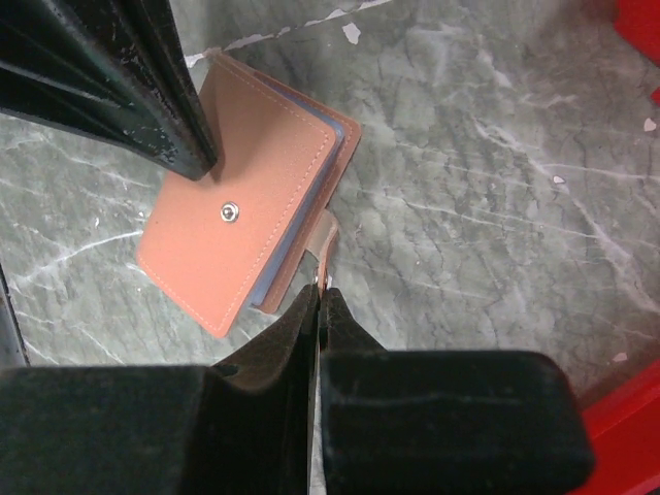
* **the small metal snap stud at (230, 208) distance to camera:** 7 in
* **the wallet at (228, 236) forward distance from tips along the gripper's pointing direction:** 1 in
